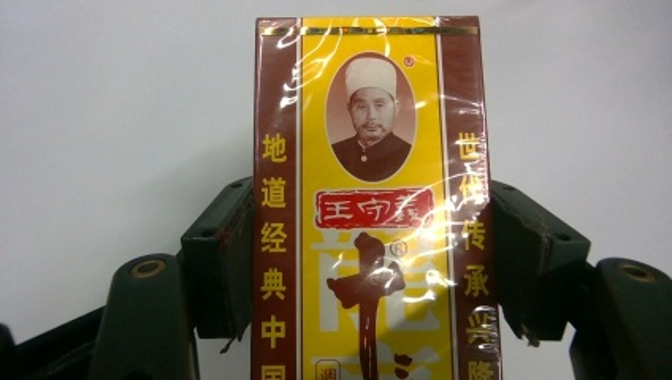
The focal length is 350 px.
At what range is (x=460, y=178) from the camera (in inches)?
3.08

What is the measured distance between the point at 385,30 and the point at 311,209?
4.6 centimetres

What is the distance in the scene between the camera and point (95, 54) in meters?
0.198

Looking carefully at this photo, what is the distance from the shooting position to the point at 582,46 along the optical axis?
0.795 ft

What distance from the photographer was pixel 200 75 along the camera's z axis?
0.199m

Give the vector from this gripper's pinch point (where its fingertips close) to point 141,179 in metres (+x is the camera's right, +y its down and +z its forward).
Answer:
(-0.106, -0.013, 0.056)

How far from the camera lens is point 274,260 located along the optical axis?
7.6cm

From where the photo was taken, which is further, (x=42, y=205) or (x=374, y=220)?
(x=42, y=205)

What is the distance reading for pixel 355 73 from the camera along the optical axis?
0.082 meters

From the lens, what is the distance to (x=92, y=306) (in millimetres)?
145

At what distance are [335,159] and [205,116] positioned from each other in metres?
0.135

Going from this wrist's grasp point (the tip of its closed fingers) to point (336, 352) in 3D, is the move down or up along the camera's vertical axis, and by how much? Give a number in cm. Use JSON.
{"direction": "down", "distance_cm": 2.7}

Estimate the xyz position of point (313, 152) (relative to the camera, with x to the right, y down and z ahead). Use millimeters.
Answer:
(-5, -9, 80)

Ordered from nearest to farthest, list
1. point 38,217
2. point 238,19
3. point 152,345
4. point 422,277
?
point 152,345 → point 422,277 → point 38,217 → point 238,19

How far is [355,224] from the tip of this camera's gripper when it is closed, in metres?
0.037

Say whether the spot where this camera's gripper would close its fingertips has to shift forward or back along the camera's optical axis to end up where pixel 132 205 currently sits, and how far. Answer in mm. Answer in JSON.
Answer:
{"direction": "forward", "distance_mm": 51}

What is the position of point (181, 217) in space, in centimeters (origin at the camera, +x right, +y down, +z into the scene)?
(-7.4, 1.3, 16.4)

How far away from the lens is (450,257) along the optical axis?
0.075 meters

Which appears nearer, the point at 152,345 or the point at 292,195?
the point at 152,345

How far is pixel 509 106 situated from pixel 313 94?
0.176 m

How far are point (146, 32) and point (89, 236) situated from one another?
12.9 cm

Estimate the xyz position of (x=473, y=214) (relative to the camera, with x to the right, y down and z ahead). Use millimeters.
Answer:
(30, 5, 77)

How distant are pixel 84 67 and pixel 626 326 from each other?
25.1cm

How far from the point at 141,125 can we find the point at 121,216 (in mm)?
51

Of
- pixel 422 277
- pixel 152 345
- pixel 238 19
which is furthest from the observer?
pixel 238 19

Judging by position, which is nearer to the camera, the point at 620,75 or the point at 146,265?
the point at 146,265

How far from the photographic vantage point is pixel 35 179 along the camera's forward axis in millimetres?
164
